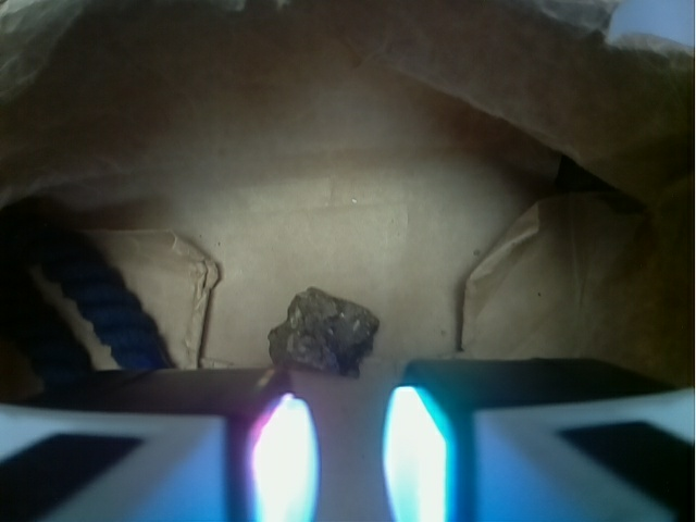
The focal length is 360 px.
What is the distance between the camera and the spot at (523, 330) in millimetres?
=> 140 millimeters
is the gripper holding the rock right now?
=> No, the rock is lying on the brown paper beyond the open fingers.
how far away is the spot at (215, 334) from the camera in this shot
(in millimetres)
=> 142 millimeters
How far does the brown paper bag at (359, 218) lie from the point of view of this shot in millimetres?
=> 142 millimeters
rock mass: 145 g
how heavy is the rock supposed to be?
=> The rock's mass is given as 145 g.
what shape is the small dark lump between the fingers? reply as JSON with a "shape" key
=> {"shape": "irregular"}
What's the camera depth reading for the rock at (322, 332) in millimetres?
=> 140 millimeters
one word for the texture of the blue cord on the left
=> twisted
